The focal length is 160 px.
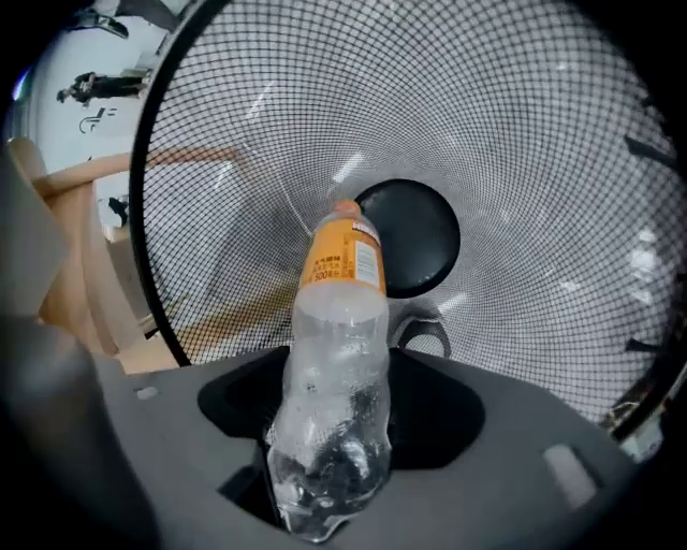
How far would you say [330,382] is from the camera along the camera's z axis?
0.074 m

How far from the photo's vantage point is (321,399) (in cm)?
7.1
